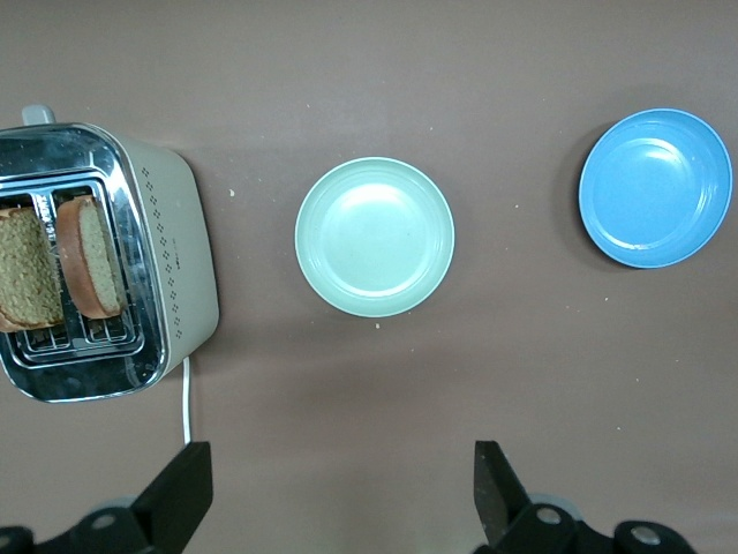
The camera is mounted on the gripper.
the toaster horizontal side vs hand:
left
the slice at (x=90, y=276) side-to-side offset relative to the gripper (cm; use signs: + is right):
-21.6
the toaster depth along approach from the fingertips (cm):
24.0
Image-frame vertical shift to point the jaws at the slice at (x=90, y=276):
up
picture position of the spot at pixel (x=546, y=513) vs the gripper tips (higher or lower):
lower
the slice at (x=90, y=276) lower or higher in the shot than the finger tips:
higher
